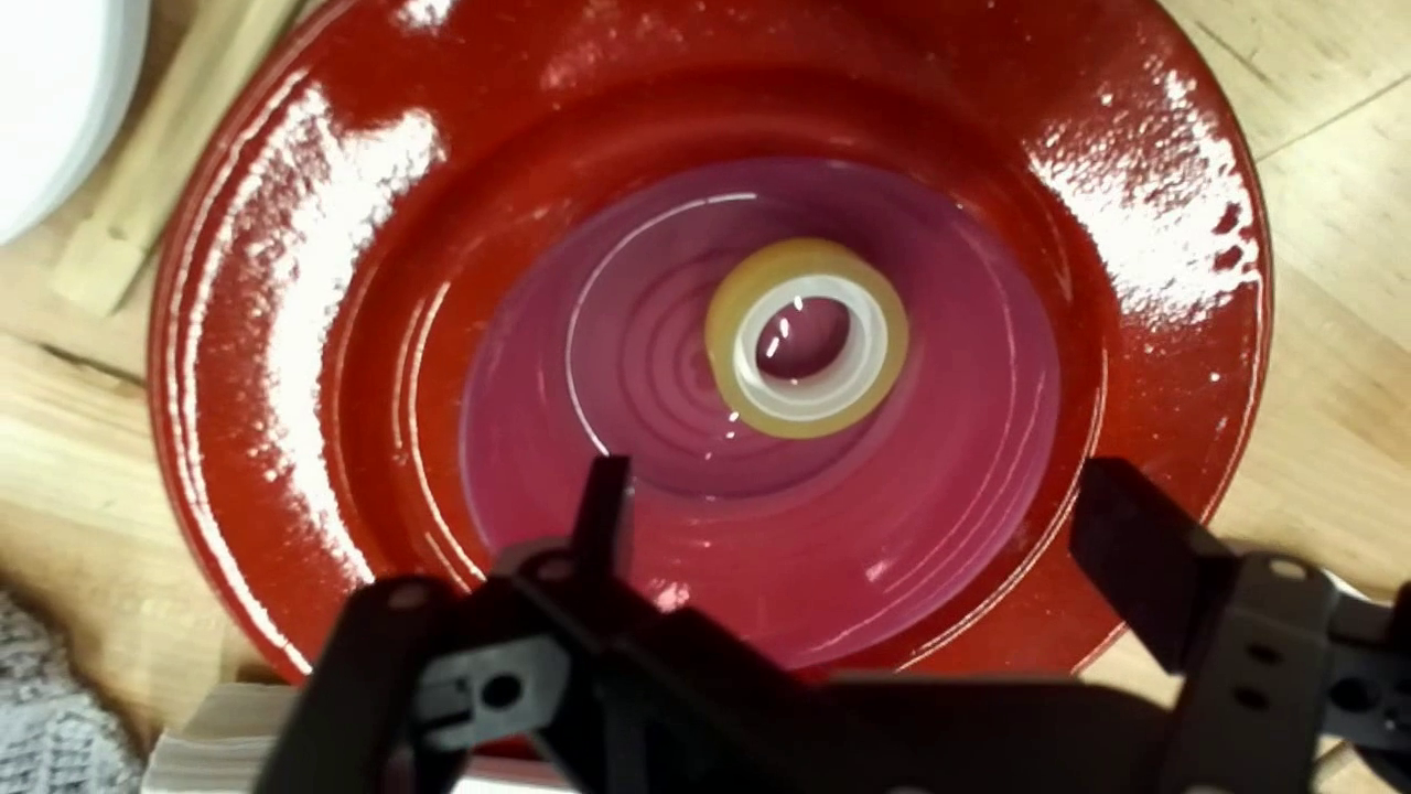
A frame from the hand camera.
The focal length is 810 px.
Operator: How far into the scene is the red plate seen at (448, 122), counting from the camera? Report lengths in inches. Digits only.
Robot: 6.0
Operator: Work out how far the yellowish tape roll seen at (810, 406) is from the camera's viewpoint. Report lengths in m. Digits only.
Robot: 0.191
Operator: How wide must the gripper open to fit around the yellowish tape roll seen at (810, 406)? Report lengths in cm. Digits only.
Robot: 4.6
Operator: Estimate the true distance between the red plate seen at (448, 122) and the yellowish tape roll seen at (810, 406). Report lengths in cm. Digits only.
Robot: 9.9
